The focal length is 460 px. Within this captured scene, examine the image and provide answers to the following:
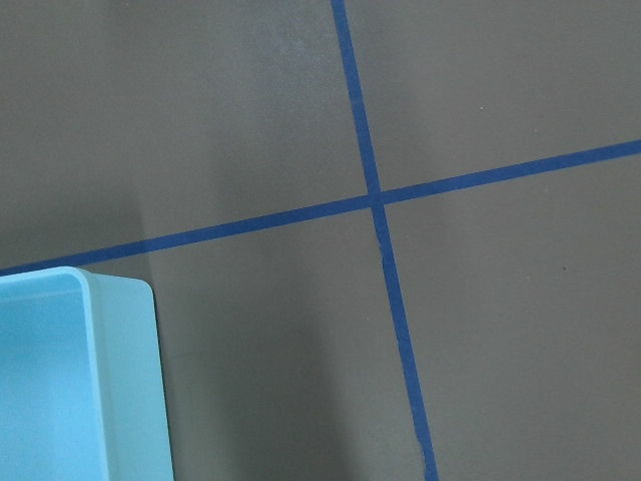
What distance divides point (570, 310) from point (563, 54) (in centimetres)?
20.1

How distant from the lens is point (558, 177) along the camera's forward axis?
359mm

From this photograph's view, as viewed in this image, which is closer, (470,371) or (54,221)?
(470,371)

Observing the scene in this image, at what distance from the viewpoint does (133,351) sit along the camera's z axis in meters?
0.324

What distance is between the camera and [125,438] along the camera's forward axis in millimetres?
293

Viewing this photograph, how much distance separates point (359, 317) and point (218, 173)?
0.532 feet

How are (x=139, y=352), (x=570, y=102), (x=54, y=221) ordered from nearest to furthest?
(x=139, y=352) < (x=570, y=102) < (x=54, y=221)

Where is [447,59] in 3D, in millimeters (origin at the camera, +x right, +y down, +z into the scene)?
(102, -144, 372)

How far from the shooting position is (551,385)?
349 mm

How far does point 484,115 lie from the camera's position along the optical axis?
0.366 meters

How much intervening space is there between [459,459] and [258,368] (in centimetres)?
16.8

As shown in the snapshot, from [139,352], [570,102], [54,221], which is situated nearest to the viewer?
[139,352]

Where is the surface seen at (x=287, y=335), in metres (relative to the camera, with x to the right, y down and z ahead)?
(-0.026, 0.076, 0.366)

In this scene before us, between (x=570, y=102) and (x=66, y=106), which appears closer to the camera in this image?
(x=570, y=102)

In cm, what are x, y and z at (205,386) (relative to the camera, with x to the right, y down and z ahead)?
(-9.1, 11.7, 36.8)

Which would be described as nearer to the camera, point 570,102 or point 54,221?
point 570,102

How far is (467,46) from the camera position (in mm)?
371

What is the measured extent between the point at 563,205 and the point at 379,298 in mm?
159

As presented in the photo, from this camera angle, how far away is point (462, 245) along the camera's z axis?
36.1 cm

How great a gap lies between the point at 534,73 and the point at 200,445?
1.297ft

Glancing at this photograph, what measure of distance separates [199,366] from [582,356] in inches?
11.64

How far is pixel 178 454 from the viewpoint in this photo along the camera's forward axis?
365mm

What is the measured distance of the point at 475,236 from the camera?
0.361 m
